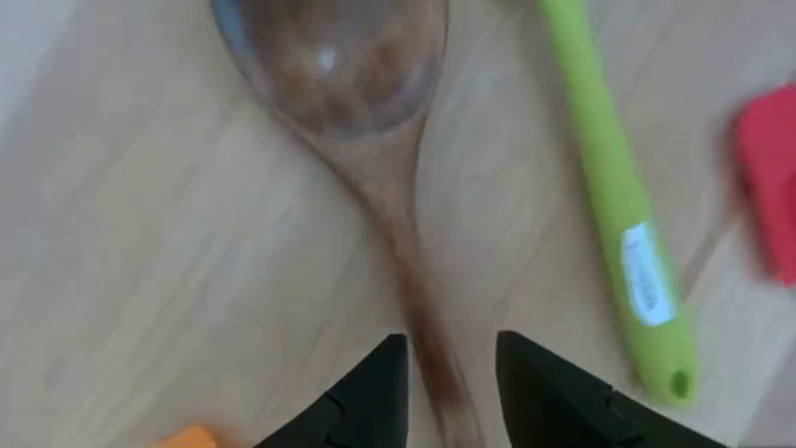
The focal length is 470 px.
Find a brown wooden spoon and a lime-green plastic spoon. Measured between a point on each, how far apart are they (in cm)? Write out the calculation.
Brown wooden spoon: pixel (337, 58), depth ≈ 12.0 cm
Lime-green plastic spoon: pixel (654, 319), depth ≈ 13.6 cm
Offset across the image ≈ 11.3 cm
Depth offset = 13.6 − 12.0 = 1.6 cm
Distance = √(offset across the image² + depth offset²) = √(11.3² + 1.6²) = 11.4 cm
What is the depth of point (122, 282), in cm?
12.7
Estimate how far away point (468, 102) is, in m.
0.14
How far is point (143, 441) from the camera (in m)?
0.13
